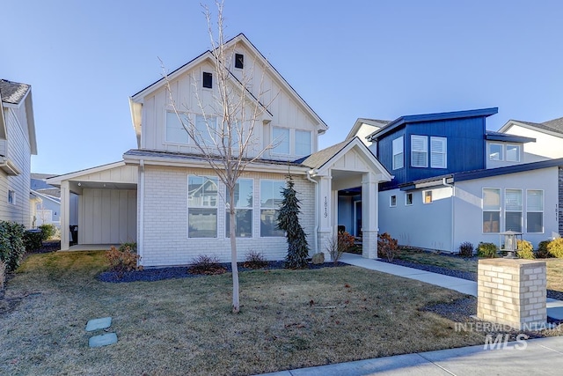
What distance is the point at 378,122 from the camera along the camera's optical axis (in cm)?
1930

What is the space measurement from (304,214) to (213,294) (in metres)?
5.36

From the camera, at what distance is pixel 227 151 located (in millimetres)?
5395

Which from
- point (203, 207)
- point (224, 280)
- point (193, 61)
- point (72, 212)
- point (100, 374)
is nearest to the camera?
point (100, 374)

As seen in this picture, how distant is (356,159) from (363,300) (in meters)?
6.20

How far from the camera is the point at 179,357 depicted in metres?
3.61

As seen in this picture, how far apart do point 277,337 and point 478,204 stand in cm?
1166

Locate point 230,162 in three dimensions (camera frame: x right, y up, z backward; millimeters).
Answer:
(-847, 427, -5312)

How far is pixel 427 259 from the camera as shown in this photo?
1122 centimetres

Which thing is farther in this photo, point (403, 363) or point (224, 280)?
point (224, 280)

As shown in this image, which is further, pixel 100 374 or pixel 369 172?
pixel 369 172

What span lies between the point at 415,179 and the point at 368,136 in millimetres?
4531

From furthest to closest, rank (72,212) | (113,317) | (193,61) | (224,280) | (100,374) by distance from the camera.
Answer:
(72,212) > (193,61) > (224,280) > (113,317) > (100,374)

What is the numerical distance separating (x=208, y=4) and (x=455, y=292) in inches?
303

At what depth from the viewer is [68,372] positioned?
3260 millimetres

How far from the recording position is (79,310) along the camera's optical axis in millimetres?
5348

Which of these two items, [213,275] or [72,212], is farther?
[72,212]

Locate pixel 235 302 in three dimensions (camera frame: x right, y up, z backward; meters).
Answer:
(-0.75, -1.87, -5.18)

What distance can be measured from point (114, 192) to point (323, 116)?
1121cm

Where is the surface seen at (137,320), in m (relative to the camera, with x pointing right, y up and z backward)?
(-2.18, -2.00, -4.82)

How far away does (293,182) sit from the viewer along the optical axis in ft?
33.8

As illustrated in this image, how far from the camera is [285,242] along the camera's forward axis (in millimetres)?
10828

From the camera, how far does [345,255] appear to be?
39.8 feet
